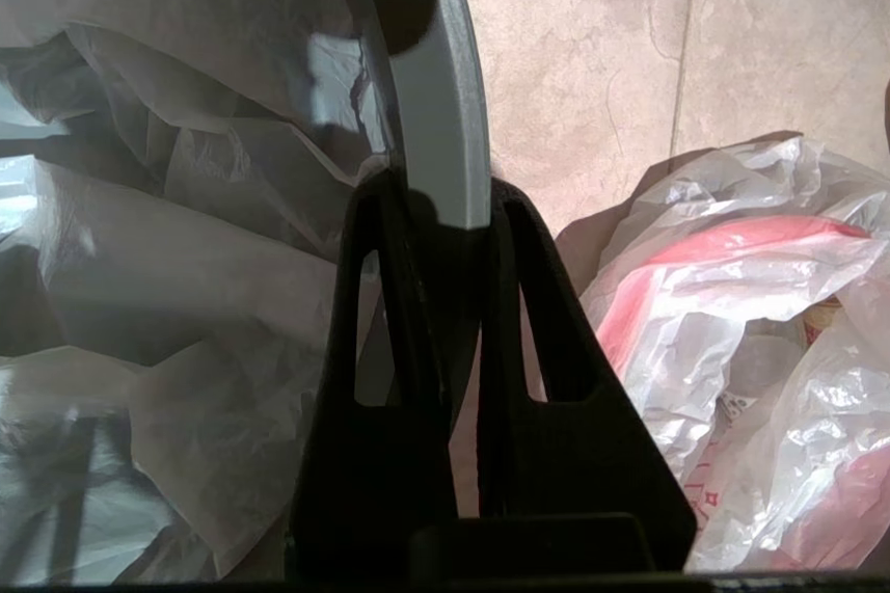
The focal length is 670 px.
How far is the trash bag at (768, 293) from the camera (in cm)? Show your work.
True size ≈ 22.9 cm
Opposite edges: (712, 153), (870, 548)
Size in pixels = √((870 - 712)² + (548 - 153)²) = 425 px
Depth = focal length × true size / size in pixels = 670 × 22.9 / 425 = 36.1 cm
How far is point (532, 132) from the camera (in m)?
0.41
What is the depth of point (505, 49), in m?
0.38
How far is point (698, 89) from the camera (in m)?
0.42
